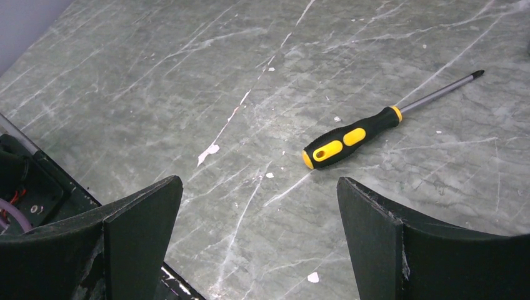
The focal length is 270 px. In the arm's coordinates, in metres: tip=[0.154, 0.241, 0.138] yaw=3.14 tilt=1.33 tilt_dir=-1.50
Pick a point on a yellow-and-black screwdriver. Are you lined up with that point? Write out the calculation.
Yellow-and-black screwdriver: at (337, 143)
Where the gripper would land if it went straight down: (303, 224)
Offset right in the picture: about 0.041 m
Offset up in the picture: about 0.066 m
Picture right, in the arm's axes = (cos(yaw), sin(yaw)) = (cos(3.14), sin(3.14)) = (-1.000, 0.002)
Picture up, in the arm's axes = (-sin(yaw), cos(yaw)) = (-0.002, -1.000)
Move = offset right * picture right + offset up * picture up = 0.041 * (-1.000, 0.002) + 0.066 * (-0.002, -1.000) = (-0.041, -0.066) m
New position = tip + move = (0.154, 0.241) + (-0.041, -0.066) = (0.113, 0.175) m
Distance to move = sqrt((-0.041)^2 + (-0.066)^2) = 0.078 m
Lined up (within 0.02 m)? 0.078 >= 0.02, so no
